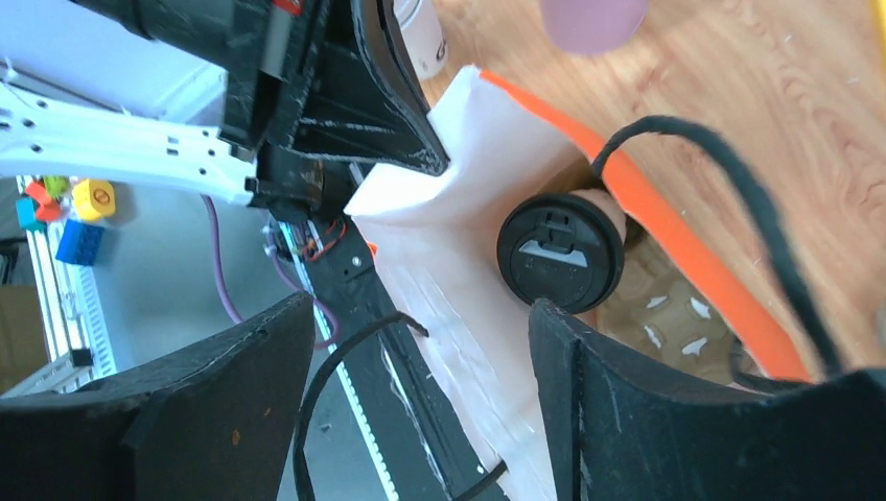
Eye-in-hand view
Input: how far from the pink cup are the gripper tips right now
Output: 386 mm.
Input: How far back from the lens is the bag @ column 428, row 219?
Output: 271 mm.
Input: Are you pointing at the bag closely enough that the miss is under 40 mm?
Output: No.
